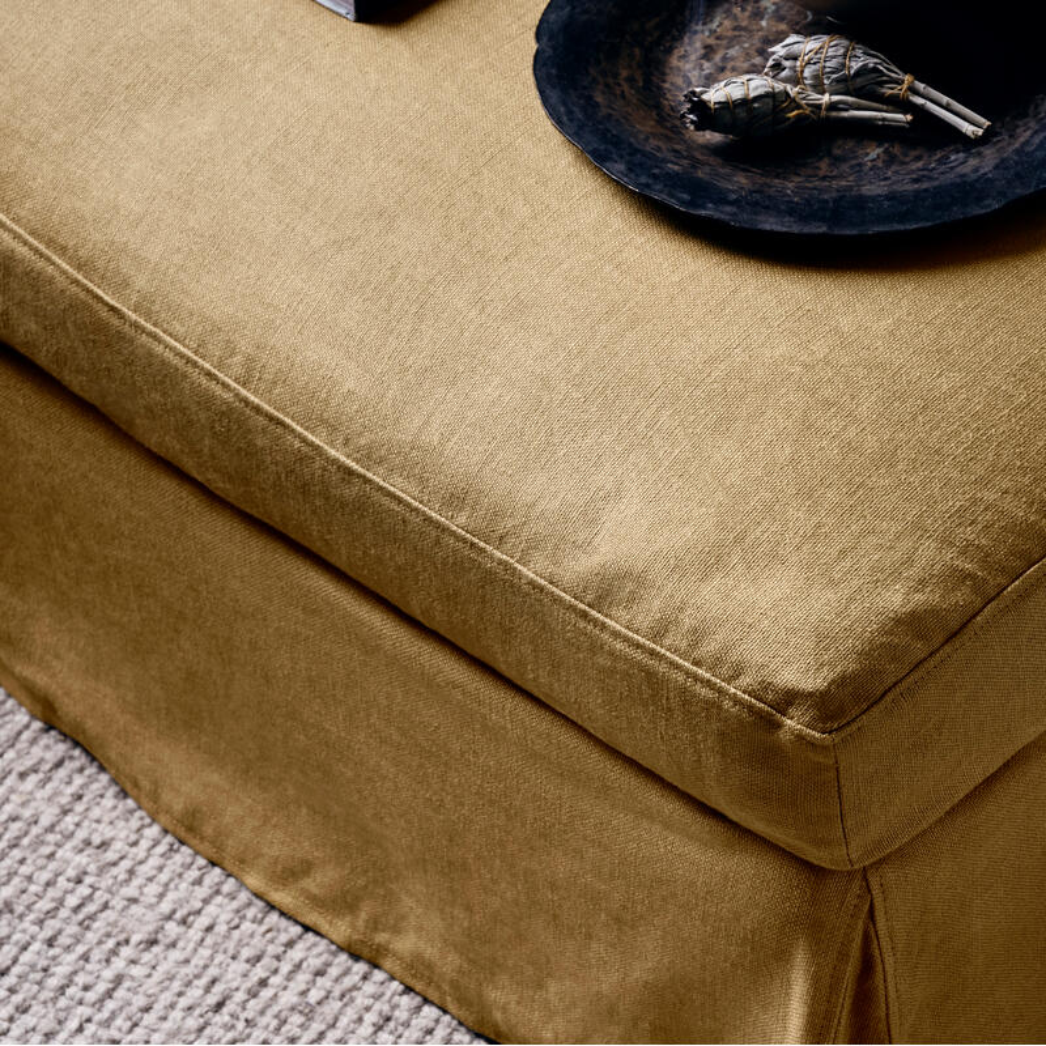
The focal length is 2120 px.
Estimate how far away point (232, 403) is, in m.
1.149
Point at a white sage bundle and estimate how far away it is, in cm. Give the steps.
Pixel: (862, 79)
Endpoints: (773, 47), (990, 126)
Apparent size = sqrt((990 - 773)^2 + (126 - 47)^2) = 231 px
Real size: about 13.0 cm
Distance = focal length * real size / apparent size = 2120 * 13.0 / 231 = 119.3 cm
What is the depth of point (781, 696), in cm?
98.6
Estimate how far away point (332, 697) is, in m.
1.239
